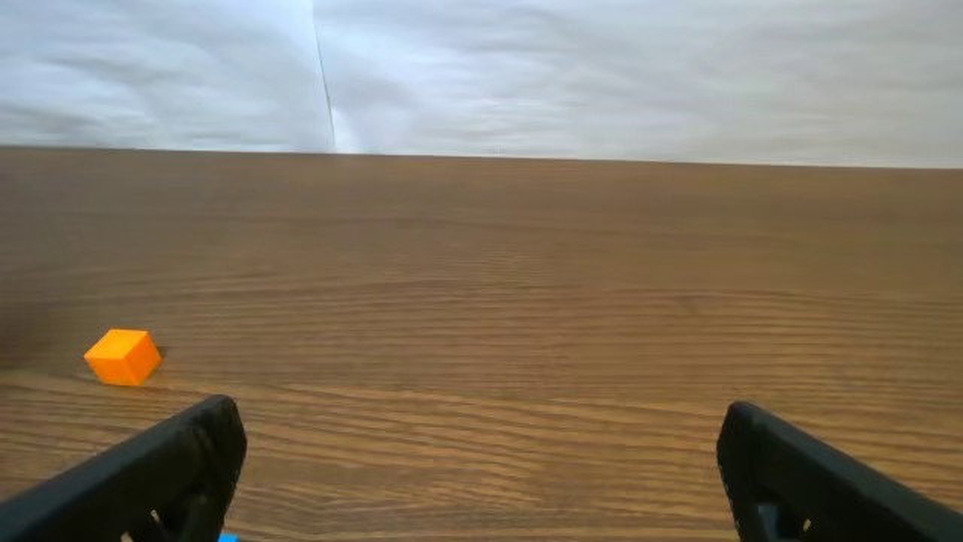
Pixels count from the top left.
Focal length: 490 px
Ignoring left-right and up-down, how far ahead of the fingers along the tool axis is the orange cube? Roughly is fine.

Roughly 17 cm ahead of the tips.

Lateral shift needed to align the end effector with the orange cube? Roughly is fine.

About 23 cm left, I think.

